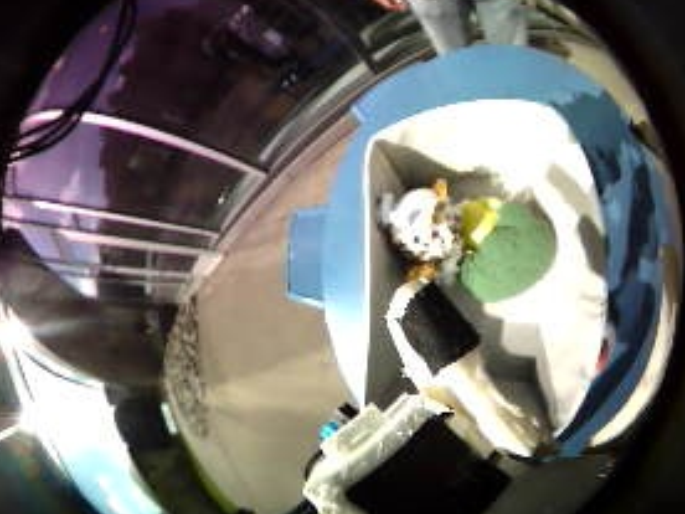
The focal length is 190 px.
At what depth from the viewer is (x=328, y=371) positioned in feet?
4.223

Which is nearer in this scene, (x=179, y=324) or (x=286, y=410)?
(x=286, y=410)

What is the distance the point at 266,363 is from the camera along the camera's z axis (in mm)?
1717

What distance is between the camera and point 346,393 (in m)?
1.185

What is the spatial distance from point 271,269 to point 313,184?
0.895 meters

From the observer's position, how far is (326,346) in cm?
132.3

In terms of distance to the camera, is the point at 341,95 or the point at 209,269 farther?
the point at 209,269

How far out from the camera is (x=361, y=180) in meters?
0.387

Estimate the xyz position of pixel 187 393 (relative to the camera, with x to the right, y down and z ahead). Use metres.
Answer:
(-4.290, 3.811, 3.441)

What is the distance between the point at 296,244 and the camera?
3.070ft

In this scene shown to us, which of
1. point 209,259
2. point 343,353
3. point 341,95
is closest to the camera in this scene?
point 343,353

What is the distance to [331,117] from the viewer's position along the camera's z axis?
122.7cm

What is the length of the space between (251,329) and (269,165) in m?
1.716

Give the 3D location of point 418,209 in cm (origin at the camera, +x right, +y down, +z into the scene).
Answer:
(7.9, -4.9, 18.8)

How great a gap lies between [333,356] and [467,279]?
4.228 feet

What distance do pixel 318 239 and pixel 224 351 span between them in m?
2.654

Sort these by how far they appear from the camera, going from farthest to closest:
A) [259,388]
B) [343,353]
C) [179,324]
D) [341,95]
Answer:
[179,324]
[259,388]
[341,95]
[343,353]

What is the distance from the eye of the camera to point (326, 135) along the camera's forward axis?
135.0 cm

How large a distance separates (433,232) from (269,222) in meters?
1.929

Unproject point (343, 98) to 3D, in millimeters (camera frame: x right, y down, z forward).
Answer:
(16, -1144, 1105)

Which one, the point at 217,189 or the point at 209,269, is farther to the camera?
the point at 209,269

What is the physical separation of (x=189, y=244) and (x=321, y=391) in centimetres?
241.5

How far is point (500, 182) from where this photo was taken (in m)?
0.230
